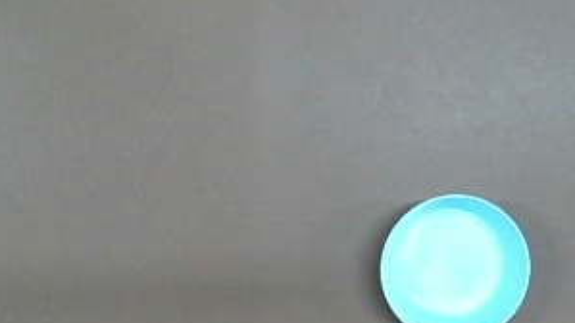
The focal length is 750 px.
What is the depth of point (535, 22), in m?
0.616
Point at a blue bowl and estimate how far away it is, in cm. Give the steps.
Pixel: (452, 268)
Endpoints: (381, 269), (529, 269)
Size in pixels = 529 - 381 = 148 px
True size: about 12.2 cm
Distance from the camera = focal length * true size / size in pixels = 750 * 12.2 / 148 = 61.8 cm
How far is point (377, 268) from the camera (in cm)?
64.4
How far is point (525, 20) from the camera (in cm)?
61.6
